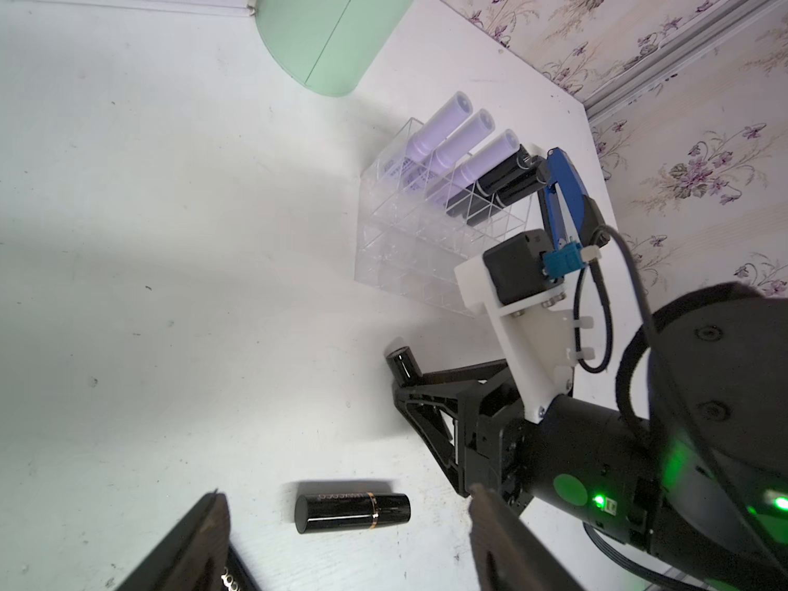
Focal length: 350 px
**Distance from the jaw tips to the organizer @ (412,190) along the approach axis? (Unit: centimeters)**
23.5

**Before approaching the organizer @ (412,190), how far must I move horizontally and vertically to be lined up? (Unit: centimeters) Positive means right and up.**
[4.9, 3.9]

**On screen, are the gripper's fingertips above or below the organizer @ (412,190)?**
below

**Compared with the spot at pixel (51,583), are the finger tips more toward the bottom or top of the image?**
top

